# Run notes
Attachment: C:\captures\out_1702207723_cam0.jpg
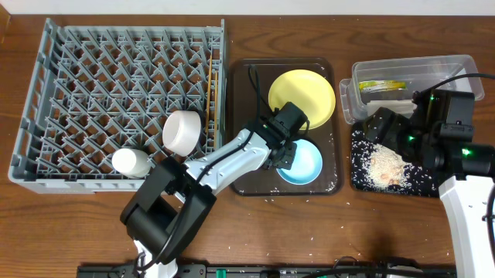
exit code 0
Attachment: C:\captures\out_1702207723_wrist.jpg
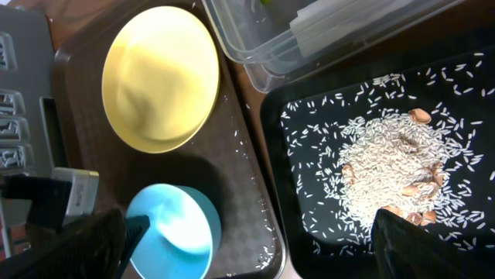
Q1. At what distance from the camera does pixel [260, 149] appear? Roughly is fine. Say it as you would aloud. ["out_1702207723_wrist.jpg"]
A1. twenty-eight centimetres

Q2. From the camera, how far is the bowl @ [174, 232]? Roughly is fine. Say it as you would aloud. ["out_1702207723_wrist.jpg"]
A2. thirty-two centimetres

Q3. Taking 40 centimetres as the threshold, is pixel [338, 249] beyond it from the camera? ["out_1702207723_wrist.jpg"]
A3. no

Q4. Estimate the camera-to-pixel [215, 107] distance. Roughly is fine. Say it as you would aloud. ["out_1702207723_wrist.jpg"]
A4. thirty centimetres

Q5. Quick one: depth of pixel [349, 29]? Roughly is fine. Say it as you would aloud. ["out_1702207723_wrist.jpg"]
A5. twenty-two centimetres

